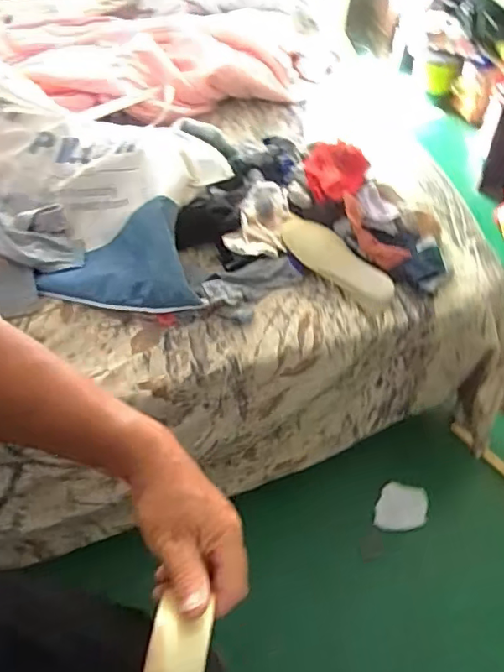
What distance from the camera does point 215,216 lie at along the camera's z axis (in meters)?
0.96

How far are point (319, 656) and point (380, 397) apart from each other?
0.84 meters

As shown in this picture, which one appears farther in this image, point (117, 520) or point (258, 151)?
point (117, 520)

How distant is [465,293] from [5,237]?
836 mm

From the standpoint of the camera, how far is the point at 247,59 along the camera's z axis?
4.284 ft

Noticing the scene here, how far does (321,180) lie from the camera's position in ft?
3.23

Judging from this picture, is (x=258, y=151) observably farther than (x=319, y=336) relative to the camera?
Yes

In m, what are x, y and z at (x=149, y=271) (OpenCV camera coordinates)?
(-0.169, -0.116, 0.932)

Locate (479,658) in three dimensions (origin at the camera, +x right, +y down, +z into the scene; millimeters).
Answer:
(593, 821, 1399)

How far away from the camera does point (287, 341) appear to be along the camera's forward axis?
0.93 meters

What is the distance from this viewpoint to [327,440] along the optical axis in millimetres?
1275

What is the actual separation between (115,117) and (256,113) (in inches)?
13.39

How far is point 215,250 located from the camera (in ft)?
3.31

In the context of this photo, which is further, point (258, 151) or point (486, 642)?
point (486, 642)

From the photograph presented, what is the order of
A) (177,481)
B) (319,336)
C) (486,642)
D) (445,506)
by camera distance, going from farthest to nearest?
(445,506), (486,642), (319,336), (177,481)

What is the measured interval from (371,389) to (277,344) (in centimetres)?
28.3

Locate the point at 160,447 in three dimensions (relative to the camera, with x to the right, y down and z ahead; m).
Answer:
(-0.069, 0.086, 0.459)

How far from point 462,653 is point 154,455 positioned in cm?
136.4

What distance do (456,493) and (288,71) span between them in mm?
1333

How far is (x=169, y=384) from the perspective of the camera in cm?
92.2

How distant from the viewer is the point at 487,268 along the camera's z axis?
3.339 ft

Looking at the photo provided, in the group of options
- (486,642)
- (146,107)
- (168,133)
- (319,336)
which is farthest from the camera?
(486,642)

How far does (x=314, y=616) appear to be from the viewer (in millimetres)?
1610
